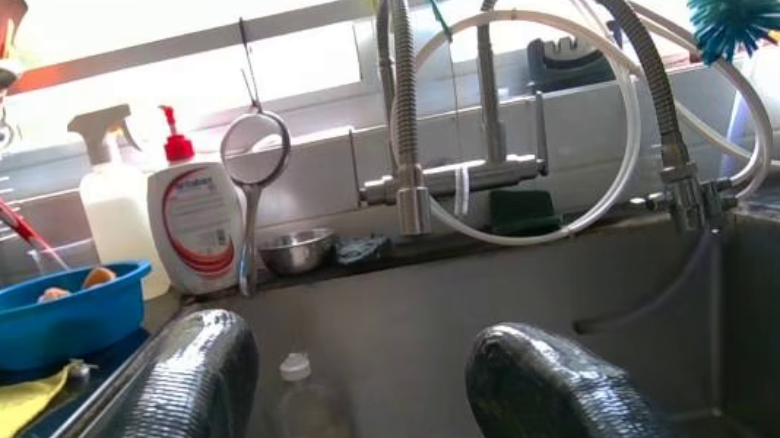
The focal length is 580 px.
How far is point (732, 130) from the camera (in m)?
0.570
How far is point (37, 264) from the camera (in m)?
0.650
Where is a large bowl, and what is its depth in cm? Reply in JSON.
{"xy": [21, 335], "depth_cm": 43.7}
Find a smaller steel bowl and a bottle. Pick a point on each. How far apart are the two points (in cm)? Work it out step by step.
Smaller steel bowl: pixel (300, 251), depth ≈ 60.6 cm
Bottle: pixel (111, 190), depth ≈ 61.4 cm
Offset across the image ≈ 21.1 cm
Depth offset = 61.4 - 60.6 = 0.8 cm
Straight-line distance = √(offset across the image² + depth offset²) = √(21.1² + 0.8²) = 21.1 cm
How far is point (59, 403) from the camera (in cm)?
37.7
